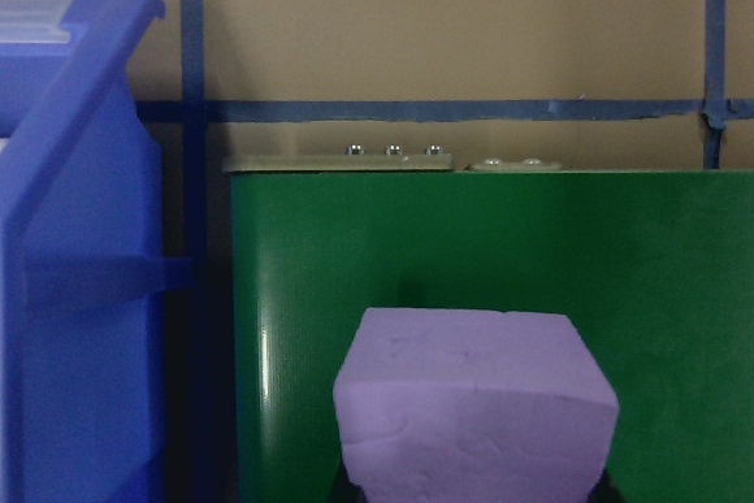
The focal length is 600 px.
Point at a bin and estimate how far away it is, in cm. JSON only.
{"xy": [85, 272], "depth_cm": 18.1}
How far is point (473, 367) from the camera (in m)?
0.14
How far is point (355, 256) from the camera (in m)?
0.21
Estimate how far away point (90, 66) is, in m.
0.19
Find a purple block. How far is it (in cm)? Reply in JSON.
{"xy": [477, 415], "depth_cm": 12.8}
